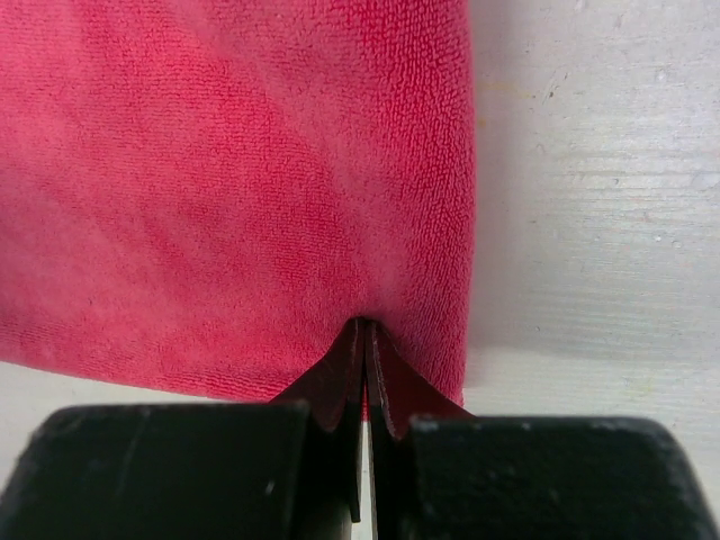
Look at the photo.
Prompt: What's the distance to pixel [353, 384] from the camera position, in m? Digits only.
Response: 0.091

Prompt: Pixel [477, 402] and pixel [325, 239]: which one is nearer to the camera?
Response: pixel [325, 239]

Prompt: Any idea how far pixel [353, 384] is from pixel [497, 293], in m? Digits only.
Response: 0.066

